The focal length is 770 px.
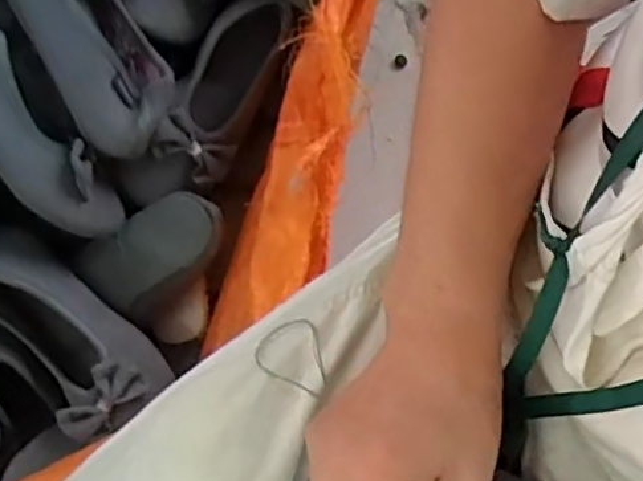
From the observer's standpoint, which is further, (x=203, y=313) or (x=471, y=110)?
(x=203, y=313)

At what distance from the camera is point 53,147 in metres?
0.661

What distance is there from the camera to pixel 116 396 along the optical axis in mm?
637

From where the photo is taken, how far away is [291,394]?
15.49 inches

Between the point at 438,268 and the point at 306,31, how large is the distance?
1.174 feet

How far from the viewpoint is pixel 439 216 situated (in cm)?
33.8

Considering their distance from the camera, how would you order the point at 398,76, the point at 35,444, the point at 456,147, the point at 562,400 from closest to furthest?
1. the point at 562,400
2. the point at 456,147
3. the point at 35,444
4. the point at 398,76

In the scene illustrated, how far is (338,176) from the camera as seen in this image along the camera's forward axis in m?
0.606

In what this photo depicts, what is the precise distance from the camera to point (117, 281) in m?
0.701

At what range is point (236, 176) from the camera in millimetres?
771

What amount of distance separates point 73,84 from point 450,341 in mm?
469

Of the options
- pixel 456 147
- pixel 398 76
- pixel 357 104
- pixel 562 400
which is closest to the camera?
pixel 562 400

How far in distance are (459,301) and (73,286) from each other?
0.453 metres

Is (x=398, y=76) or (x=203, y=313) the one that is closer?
(x=203, y=313)

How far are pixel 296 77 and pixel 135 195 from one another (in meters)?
0.184

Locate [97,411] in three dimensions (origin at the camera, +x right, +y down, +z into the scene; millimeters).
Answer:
(-181, 139, 636)

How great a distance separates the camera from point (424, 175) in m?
0.353

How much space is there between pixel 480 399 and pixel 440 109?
134 mm

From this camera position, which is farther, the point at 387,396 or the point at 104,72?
the point at 104,72

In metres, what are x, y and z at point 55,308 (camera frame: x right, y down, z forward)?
(-0.221, 0.057, 0.659)

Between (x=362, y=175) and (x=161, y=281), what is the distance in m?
0.381

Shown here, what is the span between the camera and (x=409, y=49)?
1.020m

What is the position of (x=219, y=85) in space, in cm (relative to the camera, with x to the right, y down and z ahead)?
(-9.8, -15.0, 75.6)
